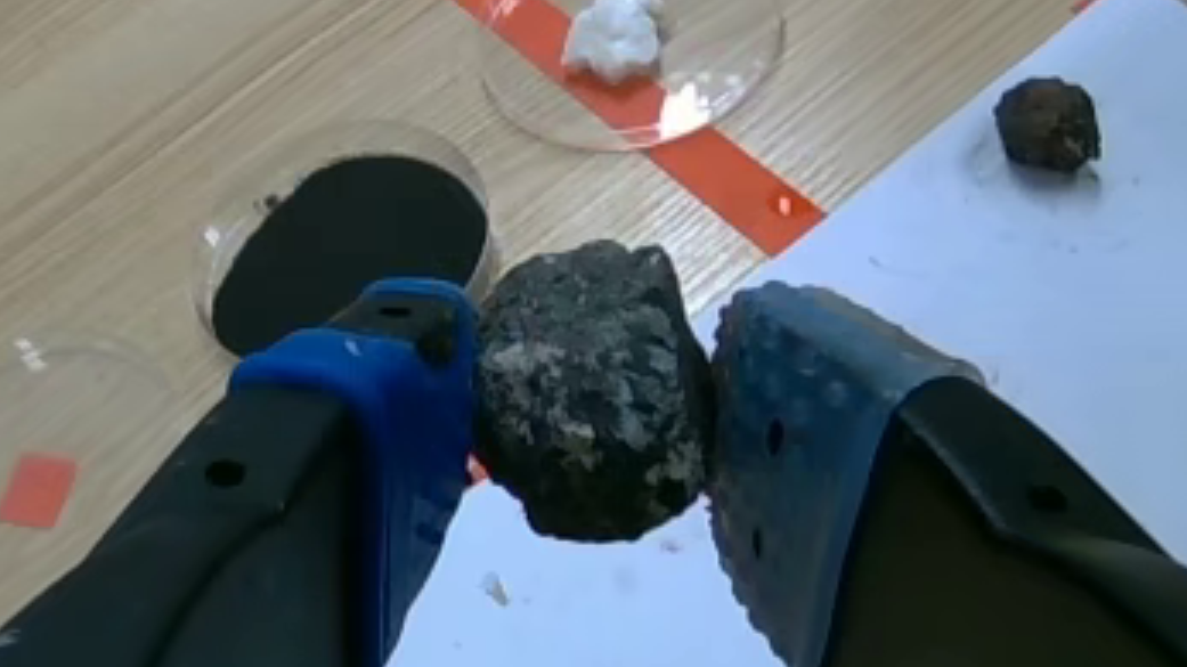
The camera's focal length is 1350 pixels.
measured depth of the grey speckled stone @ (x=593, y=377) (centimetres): 13
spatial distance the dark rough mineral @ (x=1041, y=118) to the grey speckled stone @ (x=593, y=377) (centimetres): 25
